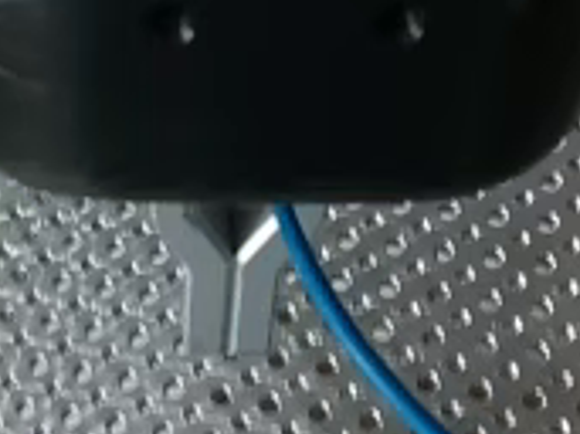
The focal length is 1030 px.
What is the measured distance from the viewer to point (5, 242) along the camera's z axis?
454 millimetres

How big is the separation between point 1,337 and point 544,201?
0.239 metres

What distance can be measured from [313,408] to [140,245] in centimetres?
10.5

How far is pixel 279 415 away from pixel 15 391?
11.1 centimetres

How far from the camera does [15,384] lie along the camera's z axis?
1.383 ft

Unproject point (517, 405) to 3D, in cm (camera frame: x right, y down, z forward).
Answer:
(8.8, 7.4, 41.6)

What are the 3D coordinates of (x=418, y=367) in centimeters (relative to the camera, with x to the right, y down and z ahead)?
(5.1, 6.1, 42.3)

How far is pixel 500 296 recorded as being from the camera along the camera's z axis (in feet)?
1.439

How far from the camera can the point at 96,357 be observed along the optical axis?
42.6cm

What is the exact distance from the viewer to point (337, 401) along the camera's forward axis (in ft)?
1.366

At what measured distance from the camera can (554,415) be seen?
16.28 inches

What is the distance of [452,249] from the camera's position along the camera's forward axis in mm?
449

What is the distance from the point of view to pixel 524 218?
1.495ft

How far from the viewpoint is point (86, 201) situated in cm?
46.5

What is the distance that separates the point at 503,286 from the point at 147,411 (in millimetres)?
155

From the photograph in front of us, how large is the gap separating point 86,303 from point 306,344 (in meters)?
0.096

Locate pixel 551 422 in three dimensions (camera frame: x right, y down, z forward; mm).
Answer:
(99, 79, 412)
